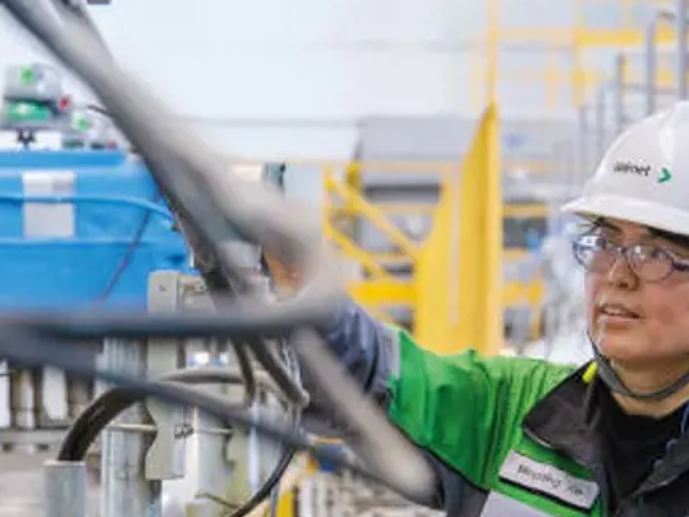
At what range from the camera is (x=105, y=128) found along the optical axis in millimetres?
6770

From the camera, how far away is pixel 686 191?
2825 millimetres

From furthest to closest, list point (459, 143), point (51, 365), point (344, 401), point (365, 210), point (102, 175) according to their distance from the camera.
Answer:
point (459, 143) > point (365, 210) > point (102, 175) > point (344, 401) > point (51, 365)

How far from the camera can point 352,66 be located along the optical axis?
17425 mm

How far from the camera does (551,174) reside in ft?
50.0

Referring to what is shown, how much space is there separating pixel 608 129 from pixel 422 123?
4237 mm

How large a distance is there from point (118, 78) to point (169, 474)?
84 centimetres

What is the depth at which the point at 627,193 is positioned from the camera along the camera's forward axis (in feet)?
9.28

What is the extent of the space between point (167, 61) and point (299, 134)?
121 cm

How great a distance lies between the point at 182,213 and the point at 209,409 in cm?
55

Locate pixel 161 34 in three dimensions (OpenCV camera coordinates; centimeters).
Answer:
(-144, -176, 1720)

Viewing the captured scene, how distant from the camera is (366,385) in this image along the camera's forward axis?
2724 millimetres

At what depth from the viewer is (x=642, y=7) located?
17357 millimetres

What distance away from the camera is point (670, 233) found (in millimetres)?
2816

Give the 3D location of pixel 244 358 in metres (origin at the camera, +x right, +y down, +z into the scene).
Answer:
(-0.08, 0.08, 1.75)

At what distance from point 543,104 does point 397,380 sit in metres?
15.0

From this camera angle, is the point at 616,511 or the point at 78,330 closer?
the point at 78,330

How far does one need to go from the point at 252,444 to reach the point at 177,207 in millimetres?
2237

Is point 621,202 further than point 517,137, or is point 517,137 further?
point 517,137

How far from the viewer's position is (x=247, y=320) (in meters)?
0.93

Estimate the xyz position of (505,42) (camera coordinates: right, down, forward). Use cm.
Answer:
(130, -175, 1761)

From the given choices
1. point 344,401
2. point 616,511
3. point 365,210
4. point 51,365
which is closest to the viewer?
point 51,365
